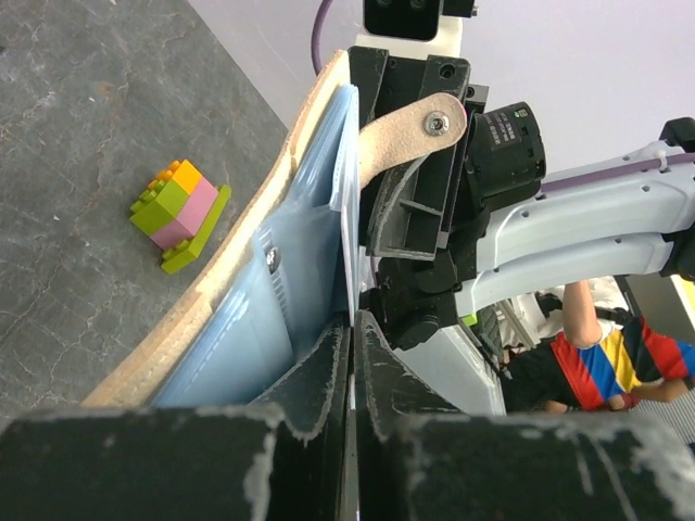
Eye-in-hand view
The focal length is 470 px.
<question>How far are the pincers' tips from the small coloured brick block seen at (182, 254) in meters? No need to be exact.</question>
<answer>0.24</answer>
